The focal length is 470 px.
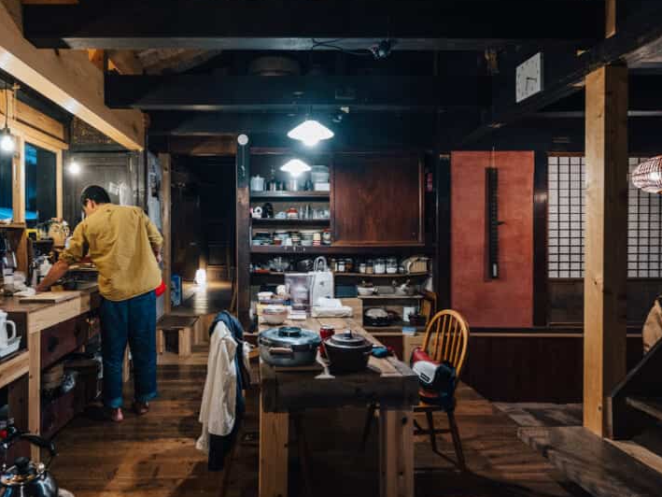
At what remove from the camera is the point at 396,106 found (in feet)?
15.3

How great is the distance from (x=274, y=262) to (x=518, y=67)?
3530 mm

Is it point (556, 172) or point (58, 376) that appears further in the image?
point (556, 172)

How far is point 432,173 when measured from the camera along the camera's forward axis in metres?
5.94

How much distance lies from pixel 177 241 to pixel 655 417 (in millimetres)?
8777

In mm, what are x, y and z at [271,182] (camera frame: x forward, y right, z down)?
(6158, -786, -865)

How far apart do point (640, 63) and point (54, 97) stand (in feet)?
13.4

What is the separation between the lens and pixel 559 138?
5.83 meters

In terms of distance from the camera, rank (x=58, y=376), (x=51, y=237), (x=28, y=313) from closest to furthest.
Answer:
1. (x=28, y=313)
2. (x=58, y=376)
3. (x=51, y=237)

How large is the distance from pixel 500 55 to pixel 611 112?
209 centimetres

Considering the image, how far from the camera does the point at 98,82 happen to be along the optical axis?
4322mm

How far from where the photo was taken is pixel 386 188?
5.90 m

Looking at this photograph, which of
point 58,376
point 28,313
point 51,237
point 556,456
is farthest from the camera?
point 51,237

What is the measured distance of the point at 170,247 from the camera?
21.7 ft

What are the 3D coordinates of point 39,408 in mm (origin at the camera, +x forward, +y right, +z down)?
(3120, -1957, 1076)

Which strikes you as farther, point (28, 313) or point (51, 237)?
point (51, 237)

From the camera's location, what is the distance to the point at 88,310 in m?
3.95

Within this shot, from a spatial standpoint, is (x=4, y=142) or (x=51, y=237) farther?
(x=51, y=237)

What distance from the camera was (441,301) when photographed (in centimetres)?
583

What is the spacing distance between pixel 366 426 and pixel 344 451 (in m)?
0.26

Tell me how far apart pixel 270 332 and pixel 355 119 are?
4.04 meters

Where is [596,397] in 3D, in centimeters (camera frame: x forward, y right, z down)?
(271, 153, 86)

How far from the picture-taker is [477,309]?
19.2 ft
